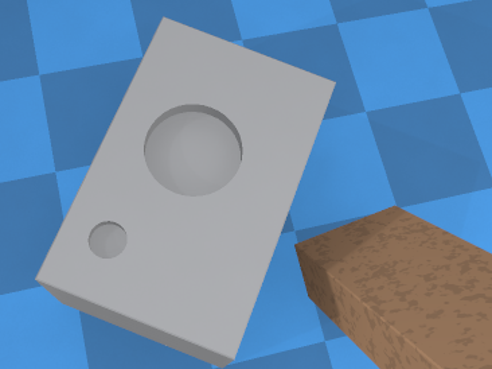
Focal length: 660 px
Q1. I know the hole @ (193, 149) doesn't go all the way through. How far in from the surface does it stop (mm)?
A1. 7 millimeters

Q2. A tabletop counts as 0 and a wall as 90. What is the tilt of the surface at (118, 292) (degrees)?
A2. 0 degrees

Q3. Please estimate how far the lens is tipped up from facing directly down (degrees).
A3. 19 degrees

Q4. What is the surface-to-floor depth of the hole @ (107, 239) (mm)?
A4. 4 millimeters

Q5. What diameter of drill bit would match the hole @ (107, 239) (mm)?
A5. 13 millimeters

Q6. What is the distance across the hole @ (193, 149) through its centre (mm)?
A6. 34 millimeters

